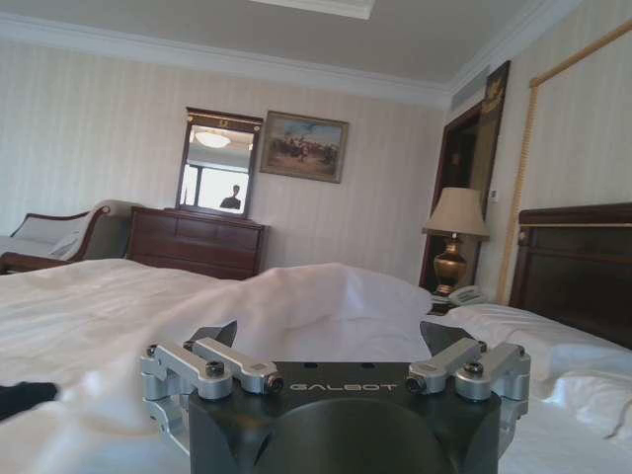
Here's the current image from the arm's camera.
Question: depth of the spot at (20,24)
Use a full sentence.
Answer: The depth of the spot at (20,24) is 3697 mm.

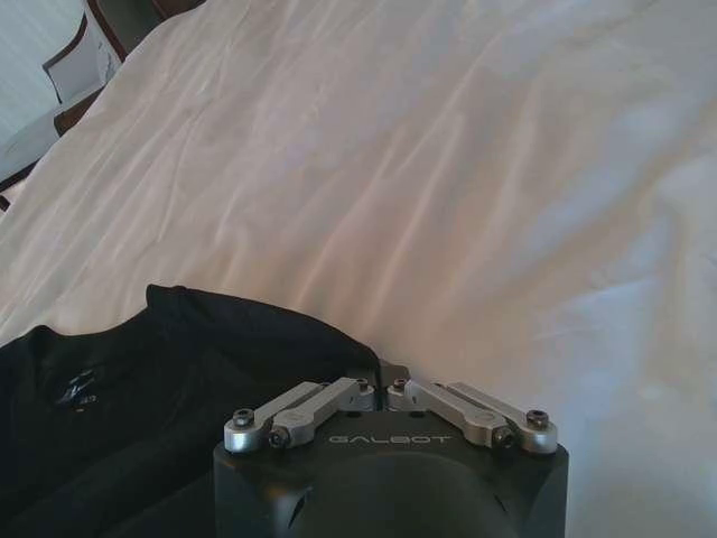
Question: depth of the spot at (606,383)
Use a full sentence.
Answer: The depth of the spot at (606,383) is 164 mm.

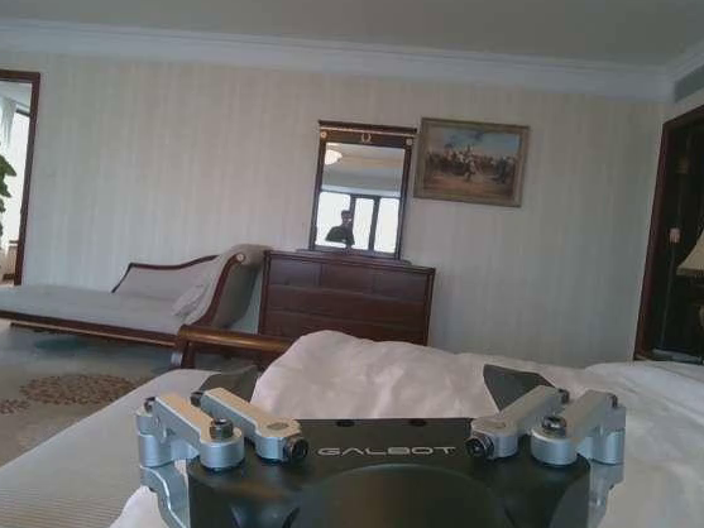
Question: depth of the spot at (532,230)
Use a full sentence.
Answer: The depth of the spot at (532,230) is 3754 mm.

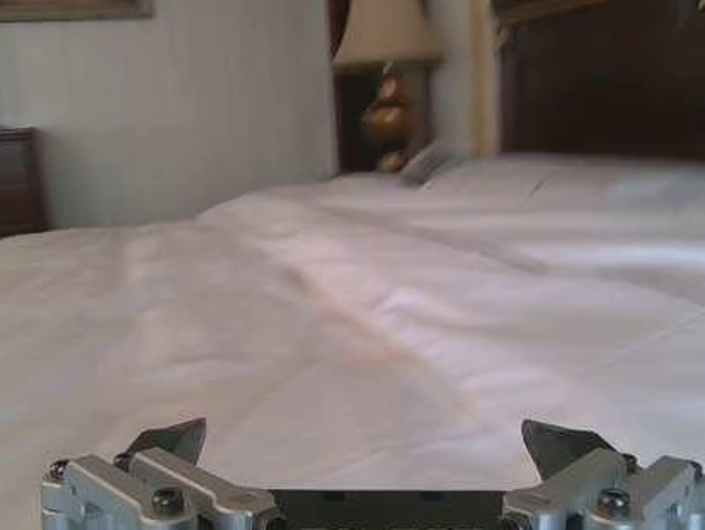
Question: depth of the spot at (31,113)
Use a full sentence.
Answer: The depth of the spot at (31,113) is 3296 mm.

